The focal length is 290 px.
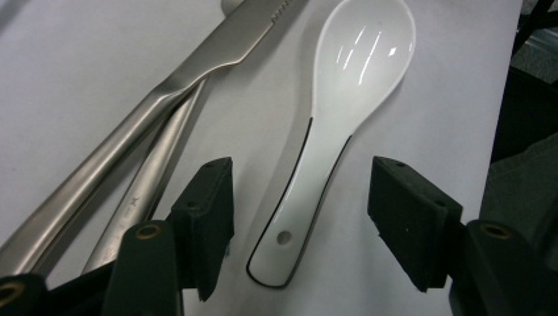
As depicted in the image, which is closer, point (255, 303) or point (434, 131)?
point (255, 303)

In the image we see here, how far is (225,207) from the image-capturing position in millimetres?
85

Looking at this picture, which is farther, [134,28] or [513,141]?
[513,141]

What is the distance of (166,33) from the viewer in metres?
0.136

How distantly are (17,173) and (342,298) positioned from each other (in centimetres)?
14.1

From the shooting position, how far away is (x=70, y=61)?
12.7cm

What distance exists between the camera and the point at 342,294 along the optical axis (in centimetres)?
11.8

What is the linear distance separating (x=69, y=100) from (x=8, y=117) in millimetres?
24

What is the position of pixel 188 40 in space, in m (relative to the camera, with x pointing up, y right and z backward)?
(0.057, -0.043, -0.137)

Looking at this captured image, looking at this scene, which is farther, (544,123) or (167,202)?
(544,123)

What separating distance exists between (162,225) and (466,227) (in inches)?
2.79

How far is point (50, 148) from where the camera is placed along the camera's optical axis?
11.8 centimetres

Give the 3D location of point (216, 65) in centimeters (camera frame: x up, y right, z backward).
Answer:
(4.1, -2.8, -12.5)

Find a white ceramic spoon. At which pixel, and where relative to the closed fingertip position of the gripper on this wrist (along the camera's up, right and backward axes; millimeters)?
(342, 99), offset (36, 21, -23)

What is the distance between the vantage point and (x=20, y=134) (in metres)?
0.118

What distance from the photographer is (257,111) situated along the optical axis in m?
0.133

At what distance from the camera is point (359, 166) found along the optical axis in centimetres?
13.2
